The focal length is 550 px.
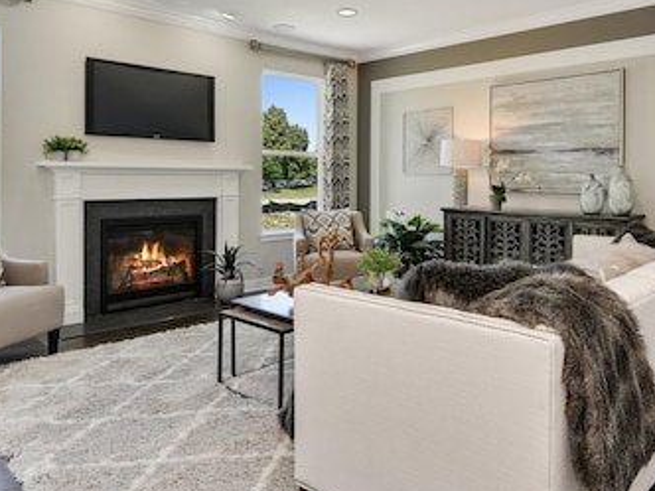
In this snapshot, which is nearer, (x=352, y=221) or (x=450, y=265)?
(x=450, y=265)

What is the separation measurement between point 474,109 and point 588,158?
4.54ft

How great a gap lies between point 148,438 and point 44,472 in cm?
41

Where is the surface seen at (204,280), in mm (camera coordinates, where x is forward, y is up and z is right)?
(5849, -317, -1187)

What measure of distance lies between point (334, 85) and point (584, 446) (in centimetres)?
571

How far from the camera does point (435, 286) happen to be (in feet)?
5.95

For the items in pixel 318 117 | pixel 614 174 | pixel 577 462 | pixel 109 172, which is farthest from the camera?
pixel 318 117

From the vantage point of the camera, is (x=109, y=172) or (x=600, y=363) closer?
(x=600, y=363)

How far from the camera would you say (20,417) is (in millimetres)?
3114

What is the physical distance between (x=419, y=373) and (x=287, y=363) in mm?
2226

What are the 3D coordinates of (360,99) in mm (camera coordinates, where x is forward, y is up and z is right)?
(6855, 1867, 435)

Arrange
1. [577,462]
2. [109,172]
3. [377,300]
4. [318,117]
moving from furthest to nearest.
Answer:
[318,117], [109,172], [377,300], [577,462]

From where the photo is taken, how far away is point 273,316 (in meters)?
3.14

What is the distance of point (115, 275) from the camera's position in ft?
17.4

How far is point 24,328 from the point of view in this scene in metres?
3.85

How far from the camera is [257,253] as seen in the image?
20.4 feet

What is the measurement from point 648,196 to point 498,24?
2.20m

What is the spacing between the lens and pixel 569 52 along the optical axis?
4602mm

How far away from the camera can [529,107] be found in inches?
194

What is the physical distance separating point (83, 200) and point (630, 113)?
15.3ft

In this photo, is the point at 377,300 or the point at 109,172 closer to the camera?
the point at 377,300

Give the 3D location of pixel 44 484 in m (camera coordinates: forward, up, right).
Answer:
(2.48, -0.91, -1.08)

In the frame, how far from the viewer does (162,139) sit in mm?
5381
